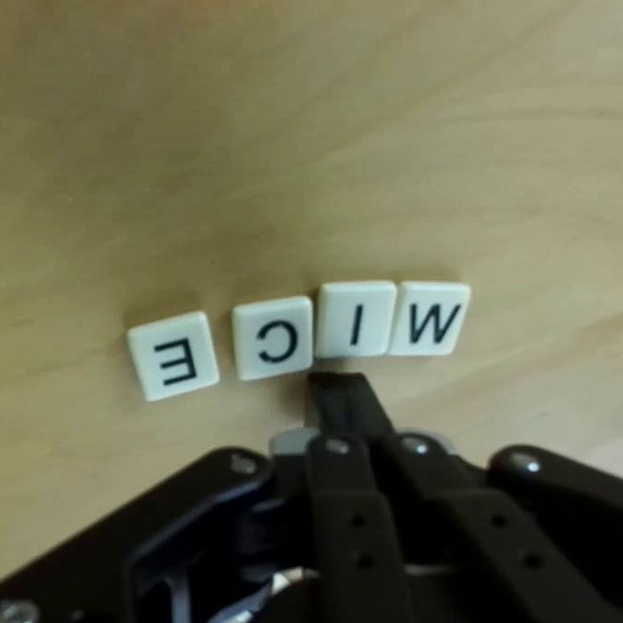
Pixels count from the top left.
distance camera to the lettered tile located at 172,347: 15.3cm
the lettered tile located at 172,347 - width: 1.8cm
